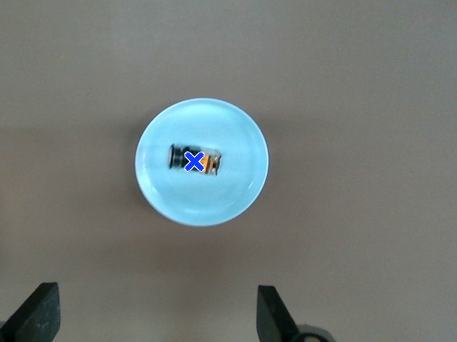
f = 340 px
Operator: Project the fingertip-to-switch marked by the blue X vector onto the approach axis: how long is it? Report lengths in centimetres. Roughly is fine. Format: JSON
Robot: {"answer_cm": 30}
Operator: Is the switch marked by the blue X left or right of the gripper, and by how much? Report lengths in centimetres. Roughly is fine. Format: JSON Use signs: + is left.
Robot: {"left_cm": -3}
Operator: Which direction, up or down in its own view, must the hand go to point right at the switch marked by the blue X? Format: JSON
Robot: {"answer": "up"}
